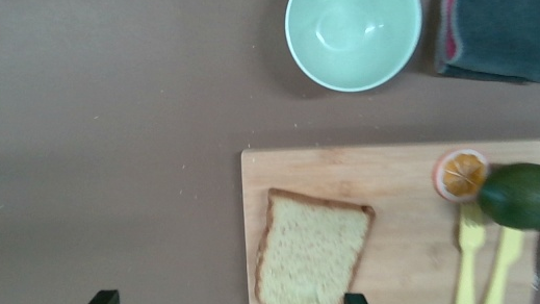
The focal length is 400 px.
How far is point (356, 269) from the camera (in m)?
0.442
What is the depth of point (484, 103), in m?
0.425
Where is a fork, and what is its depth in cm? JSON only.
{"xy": [472, 231], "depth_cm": 43.9}
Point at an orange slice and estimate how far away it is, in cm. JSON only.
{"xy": [461, 171], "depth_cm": 42.5}
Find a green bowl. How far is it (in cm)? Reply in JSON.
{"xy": [353, 21], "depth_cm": 39.4}
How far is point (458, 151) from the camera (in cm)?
42.3
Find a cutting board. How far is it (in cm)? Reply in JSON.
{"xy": [408, 266], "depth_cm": 45.8}
